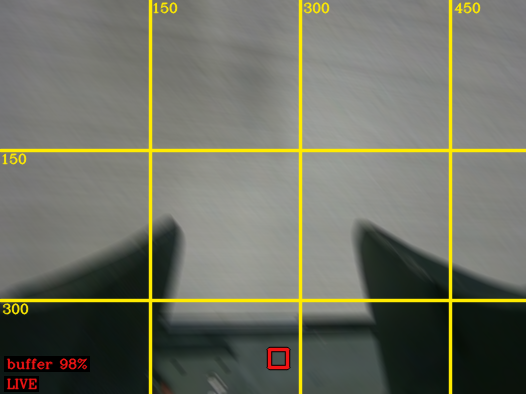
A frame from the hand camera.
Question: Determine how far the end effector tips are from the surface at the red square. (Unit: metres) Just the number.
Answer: 0.243

